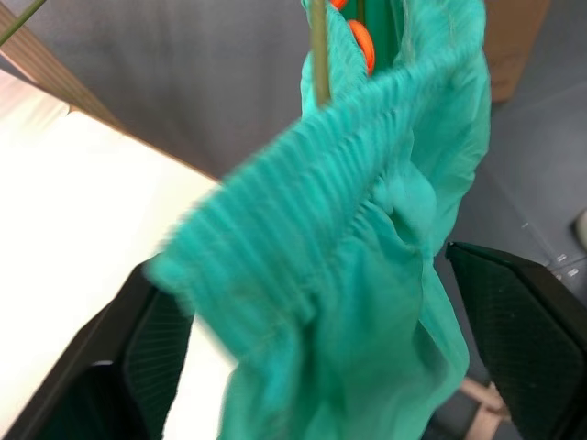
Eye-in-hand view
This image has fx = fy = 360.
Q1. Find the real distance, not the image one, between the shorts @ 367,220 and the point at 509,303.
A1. 36 mm

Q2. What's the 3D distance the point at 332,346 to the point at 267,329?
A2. 23 mm

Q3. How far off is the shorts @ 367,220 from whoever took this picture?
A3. 88 mm

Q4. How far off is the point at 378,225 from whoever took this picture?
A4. 90 mm

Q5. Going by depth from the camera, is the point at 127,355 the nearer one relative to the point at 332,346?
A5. yep

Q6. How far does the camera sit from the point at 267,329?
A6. 70 mm

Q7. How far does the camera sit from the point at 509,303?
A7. 78 mm

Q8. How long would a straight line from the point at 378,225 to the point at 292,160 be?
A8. 35 mm

